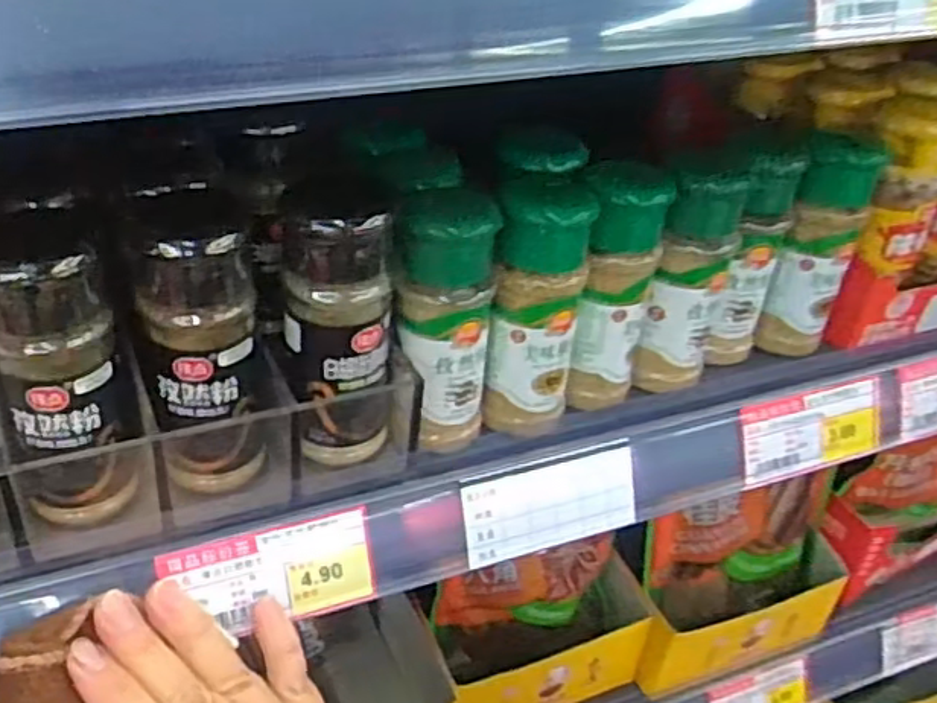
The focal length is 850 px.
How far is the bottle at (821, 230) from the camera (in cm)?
38.5
